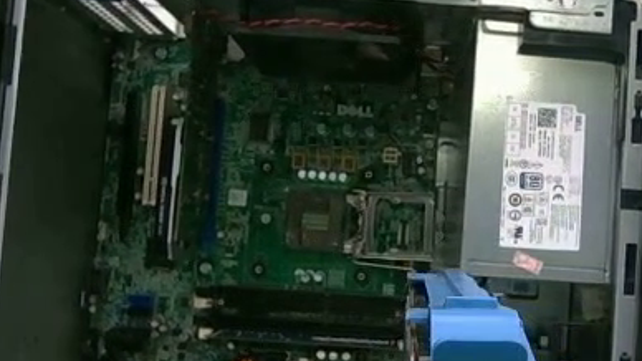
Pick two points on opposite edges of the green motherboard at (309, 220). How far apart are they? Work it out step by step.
Actual size ≈ 24.5 cm
Opposite edges: (101, 200), (436, 233)
Apparent size = sqrt((436 - 101)^2 + (233 - 200)^2) = 337 px
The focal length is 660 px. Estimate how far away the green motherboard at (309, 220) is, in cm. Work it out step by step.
Depth = focal length * actual size / apparent size = 660 * 24.5 / 337 = 48.0 cm
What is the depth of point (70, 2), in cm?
40.3
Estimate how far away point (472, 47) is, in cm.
36.1
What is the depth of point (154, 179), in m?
0.47
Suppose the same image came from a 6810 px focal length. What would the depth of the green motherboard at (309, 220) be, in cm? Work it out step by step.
Depth = focal length * actual size / apparent size = 6810 * 24.5 / 337 = 495.1 cm
